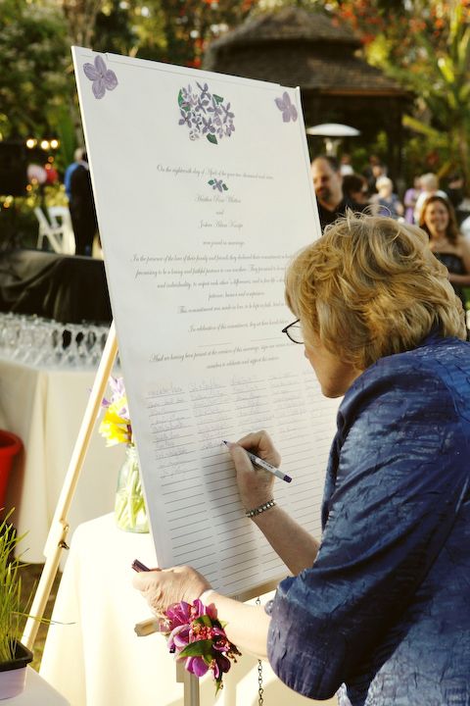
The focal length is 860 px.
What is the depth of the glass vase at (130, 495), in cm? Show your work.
Opposite edges: (128, 446), (143, 533)
Physical size ≈ 22.5 cm
Size in pixels = √((143 − 128)² + (533 − 446)²) = 88 px
Depth = focal length × physical size / size in pixels = 860 × 22.5 / 88 = 219.9 cm
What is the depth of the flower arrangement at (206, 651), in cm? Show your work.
Opposite edges: (175, 604), (221, 688)
Physical size ≈ 16.2 cm
Size in pixels = √((221 − 175)² + (688 − 604)²) = 96 px
Depth = focal length × physical size / size in pixels = 860 × 16.2 / 96 = 145.1 cm
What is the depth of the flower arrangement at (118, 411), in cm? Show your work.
Opposite edges: (111, 376), (121, 445)
Physical size ≈ 18.4 cm
Size in pixels = √((121 − 111)² + (445 − 376)²) = 70 px
Depth = focal length × physical size / size in pixels = 860 × 18.4 / 70 = 226.1 cm
